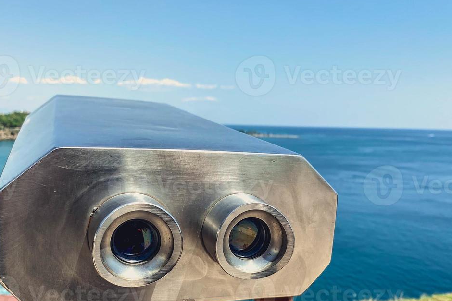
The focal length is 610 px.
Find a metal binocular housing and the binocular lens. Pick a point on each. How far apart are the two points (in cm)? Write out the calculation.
Metal binocular housing: at (154, 211), depth ≈ 32.4 cm
Binocular lens: at (135, 241), depth ≈ 34.9 cm
Offset across the image ≈ 2.3 cm
Depth offset = 34.9 - 32.4 = 2.5 cm
Straight-line distance = √(offset across the image² + depth offset²) = √(2.3² + 2.5²) = 3.4 cm
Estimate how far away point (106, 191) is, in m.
0.33
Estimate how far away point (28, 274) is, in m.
0.33
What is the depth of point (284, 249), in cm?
35.6
